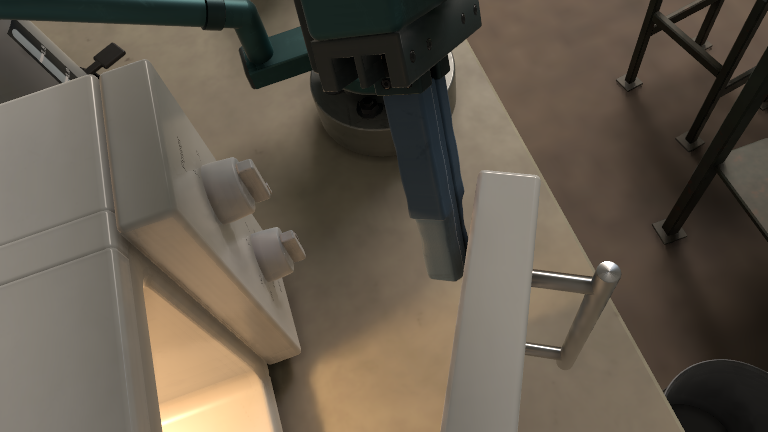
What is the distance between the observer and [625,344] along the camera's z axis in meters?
0.502

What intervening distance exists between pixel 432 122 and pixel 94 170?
0.178 meters

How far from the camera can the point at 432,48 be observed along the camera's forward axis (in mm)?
236

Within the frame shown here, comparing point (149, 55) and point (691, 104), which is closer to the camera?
point (149, 55)

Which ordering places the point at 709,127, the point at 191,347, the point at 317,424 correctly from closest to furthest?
the point at 191,347 → the point at 317,424 → the point at 709,127

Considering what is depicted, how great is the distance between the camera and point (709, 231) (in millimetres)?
1464

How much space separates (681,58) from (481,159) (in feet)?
4.551

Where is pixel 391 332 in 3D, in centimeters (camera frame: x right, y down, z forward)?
(0.7, 10.1, 53.3)

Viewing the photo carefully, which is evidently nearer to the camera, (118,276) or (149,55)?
(118,276)

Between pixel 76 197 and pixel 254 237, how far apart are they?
167 millimetres

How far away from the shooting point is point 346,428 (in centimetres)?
49.9

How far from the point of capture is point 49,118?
0.335 m

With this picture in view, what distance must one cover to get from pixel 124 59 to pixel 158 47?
0.043 m

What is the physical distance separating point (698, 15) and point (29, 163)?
6.262 feet

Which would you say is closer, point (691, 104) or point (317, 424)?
point (317, 424)

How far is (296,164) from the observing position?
630 mm

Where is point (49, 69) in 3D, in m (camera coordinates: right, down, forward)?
(-0.320, -0.140, 0.585)

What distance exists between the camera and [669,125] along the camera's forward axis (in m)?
1.617

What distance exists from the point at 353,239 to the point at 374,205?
0.041 m

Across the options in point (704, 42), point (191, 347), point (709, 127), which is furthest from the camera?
point (704, 42)

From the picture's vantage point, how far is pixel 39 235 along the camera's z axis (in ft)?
0.979

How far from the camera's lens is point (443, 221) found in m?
0.283

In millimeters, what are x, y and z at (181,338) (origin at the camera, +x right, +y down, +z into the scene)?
(-129, 78, 389)
